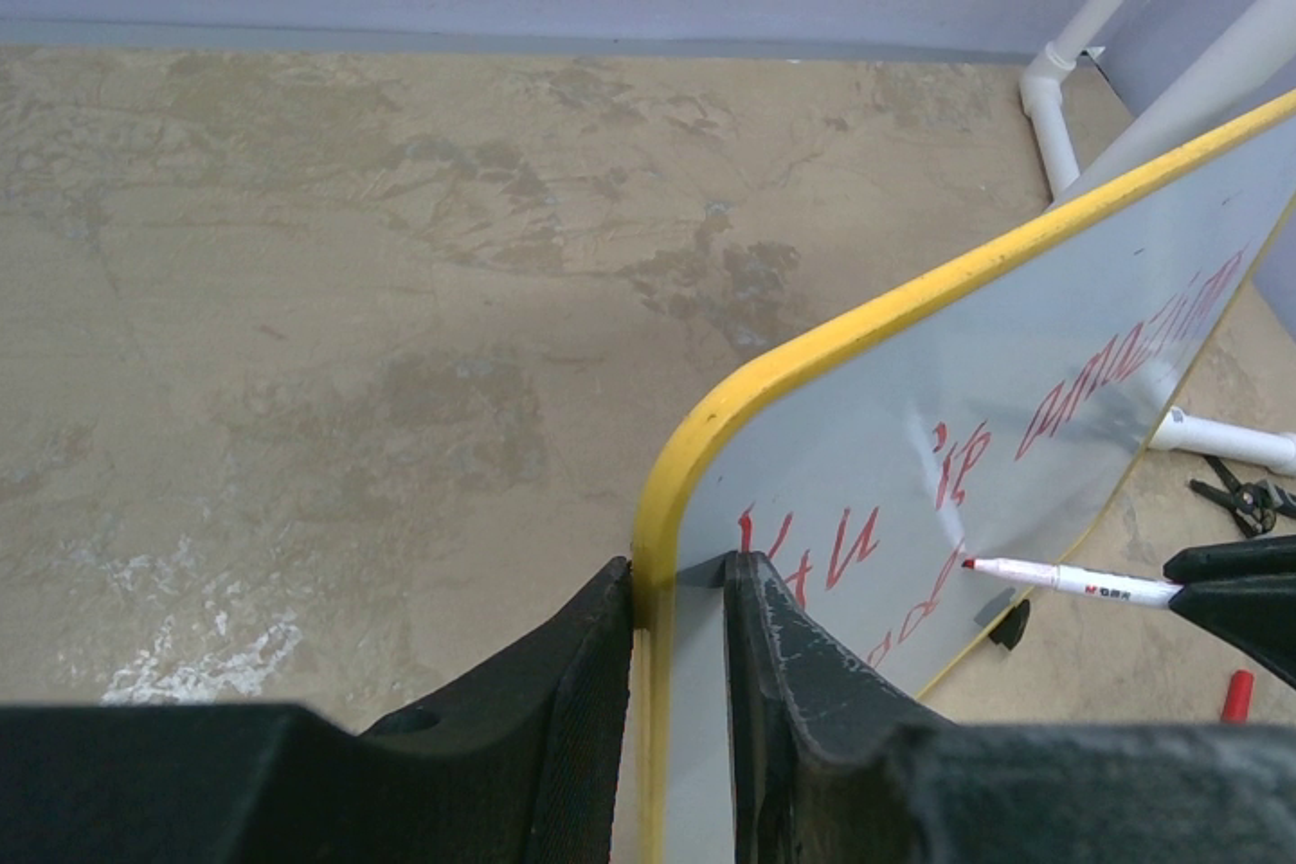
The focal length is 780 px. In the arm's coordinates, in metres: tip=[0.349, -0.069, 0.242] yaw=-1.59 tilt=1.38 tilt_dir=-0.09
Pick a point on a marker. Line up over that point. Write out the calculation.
Marker: at (992, 566)
Going straight down, the gripper lands at: (690, 565)
Error right in the image ≈ 0.154 m
Error up in the image ≈ 0.055 m
Image right, in the arm's axes = (cos(yaw), sin(yaw)) = (cos(-1.59), sin(-1.59)) = (-0.019, -1.000)
Image up, in the arm's axes = (-sin(yaw), cos(yaw)) = (1.000, -0.019)
Move = error right · image right + error up · image up = 0.154 · (-0.019, -1.000) + 0.055 · (1.000, -0.019) = (0.052, -0.155) m
Goal = tip + move = (0.349, -0.069) + (0.052, -0.155) = (0.401, -0.224) m
Length of the move = √(0.052² + (-0.155)²) = 0.163 m
Already lined up (within 0.02 m)? 0.163 ≥ 0.02, so no
